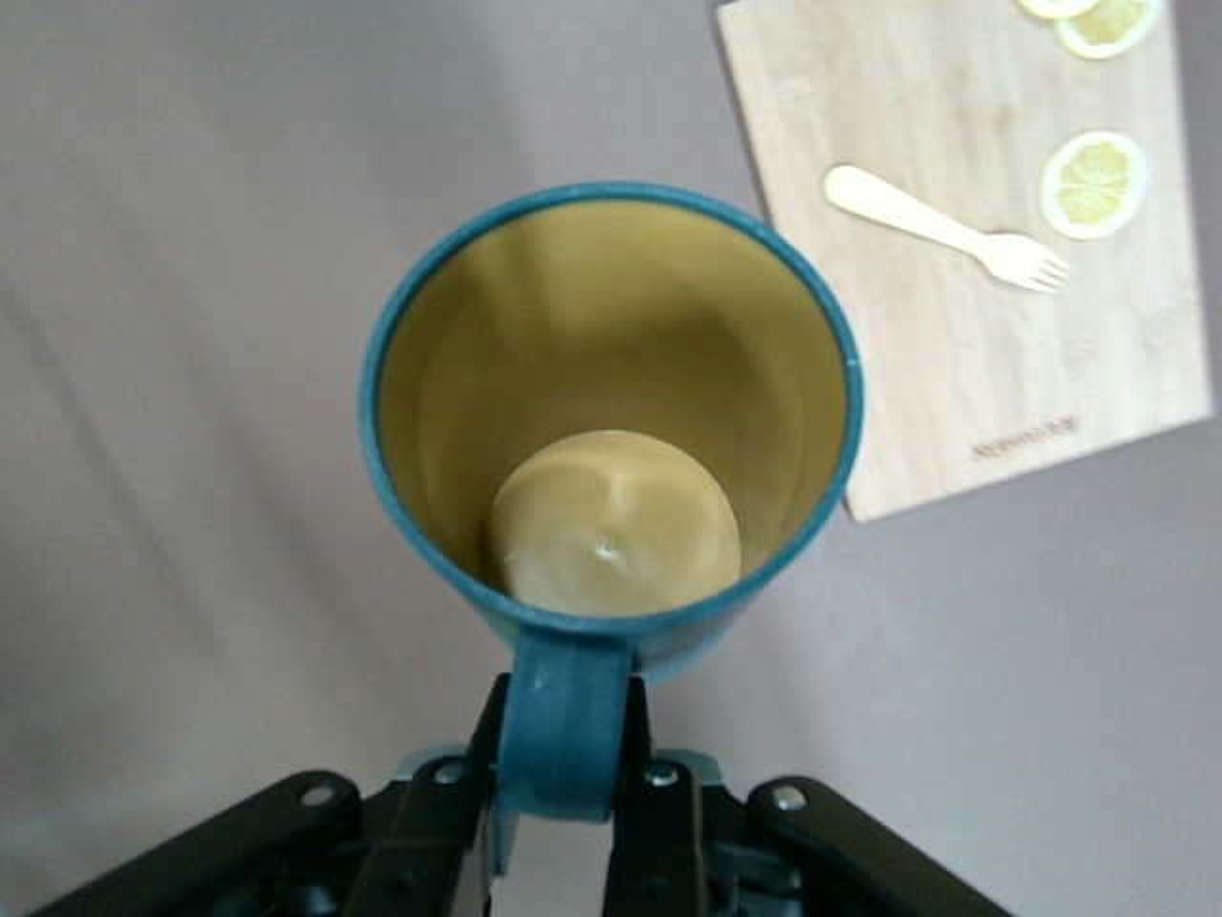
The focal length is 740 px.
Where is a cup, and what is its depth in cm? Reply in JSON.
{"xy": [600, 310], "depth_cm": 16.4}
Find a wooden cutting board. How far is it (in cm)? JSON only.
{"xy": [999, 381], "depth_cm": 47.4}
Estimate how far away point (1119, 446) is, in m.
0.494
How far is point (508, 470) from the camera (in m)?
0.207
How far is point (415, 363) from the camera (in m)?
0.140
